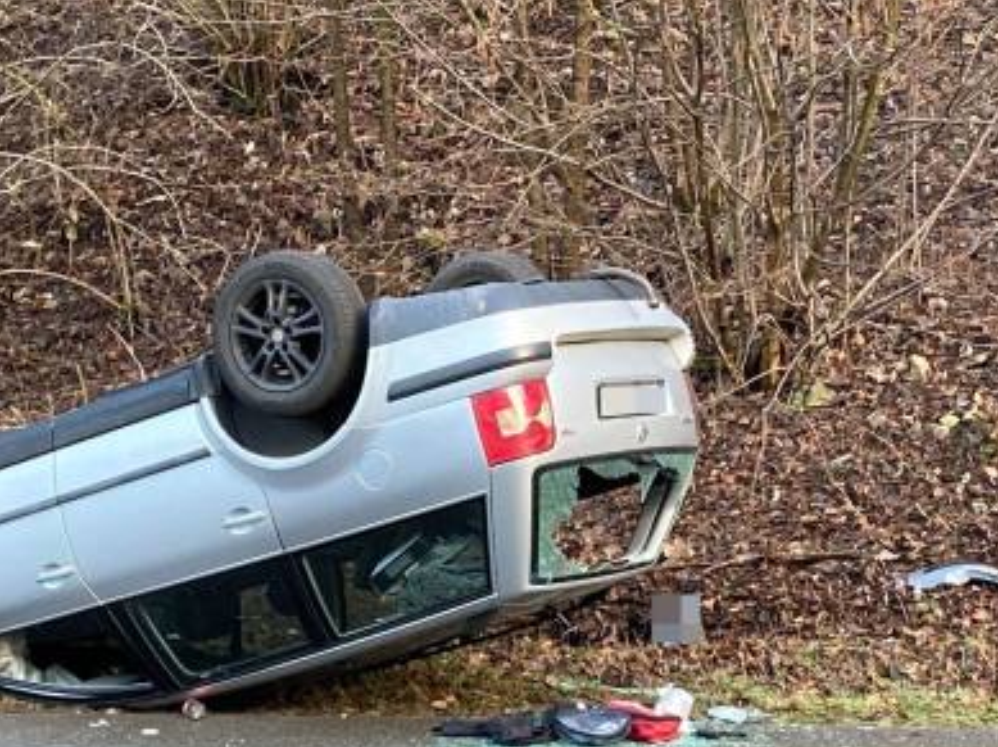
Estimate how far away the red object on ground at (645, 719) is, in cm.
802.3
